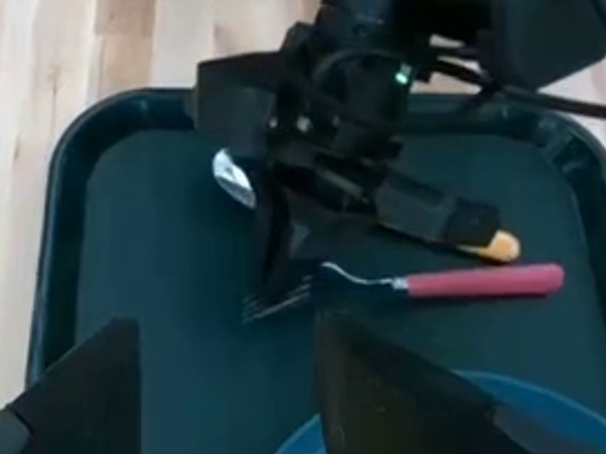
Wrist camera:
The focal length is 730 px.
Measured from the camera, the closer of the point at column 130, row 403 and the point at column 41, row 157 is the point at column 130, row 403.
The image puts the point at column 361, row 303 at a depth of 17.6 inches.
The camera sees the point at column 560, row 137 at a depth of 20.1 inches.
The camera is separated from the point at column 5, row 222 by 17.0 inches.
